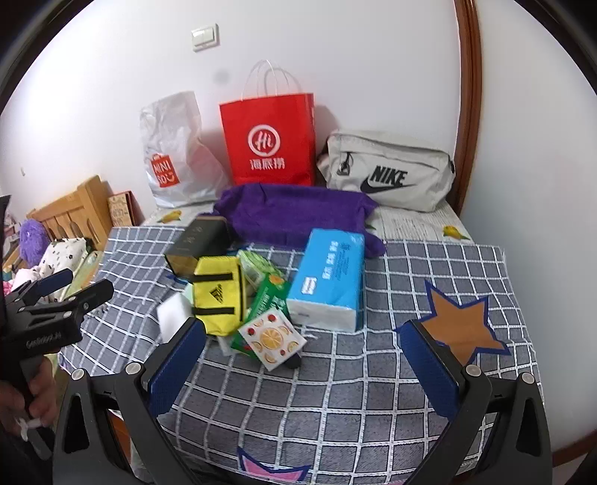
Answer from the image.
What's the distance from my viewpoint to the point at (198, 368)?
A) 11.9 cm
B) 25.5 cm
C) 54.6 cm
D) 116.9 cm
B) 25.5 cm
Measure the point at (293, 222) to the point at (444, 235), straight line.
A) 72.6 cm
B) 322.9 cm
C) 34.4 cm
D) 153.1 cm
C) 34.4 cm
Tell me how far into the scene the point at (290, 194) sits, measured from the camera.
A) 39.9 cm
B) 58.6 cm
B) 58.6 cm
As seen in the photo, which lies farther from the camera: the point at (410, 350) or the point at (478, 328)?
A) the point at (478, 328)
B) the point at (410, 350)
A) the point at (478, 328)
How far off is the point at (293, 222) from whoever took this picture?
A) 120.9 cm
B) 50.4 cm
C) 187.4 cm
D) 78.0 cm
B) 50.4 cm
